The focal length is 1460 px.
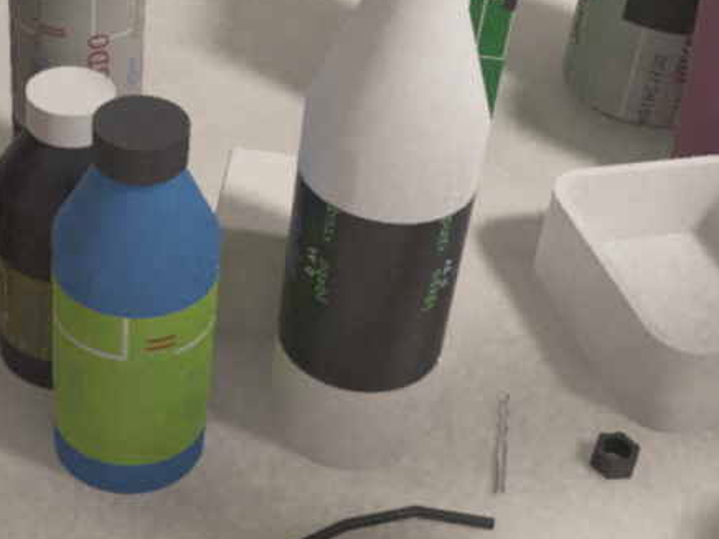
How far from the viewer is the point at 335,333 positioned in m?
0.492

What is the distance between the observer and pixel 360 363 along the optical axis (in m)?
0.498

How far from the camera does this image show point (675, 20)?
0.689 meters

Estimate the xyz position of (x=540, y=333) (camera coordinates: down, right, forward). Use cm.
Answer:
(2.6, 7.4, 60.4)

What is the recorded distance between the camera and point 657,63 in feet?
2.310

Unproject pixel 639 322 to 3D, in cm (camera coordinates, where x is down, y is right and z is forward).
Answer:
(2.0, 10.5, 55.3)

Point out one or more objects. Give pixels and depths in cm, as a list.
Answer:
- tray [698,289]: 63.4 cm
- nut [612,464]: 54.0 cm
- bottle [134,304]: 45.4 cm

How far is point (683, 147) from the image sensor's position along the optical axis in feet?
2.232

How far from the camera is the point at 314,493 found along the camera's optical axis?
1.711 feet

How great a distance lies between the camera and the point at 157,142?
0.435 meters

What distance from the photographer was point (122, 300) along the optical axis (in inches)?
17.83
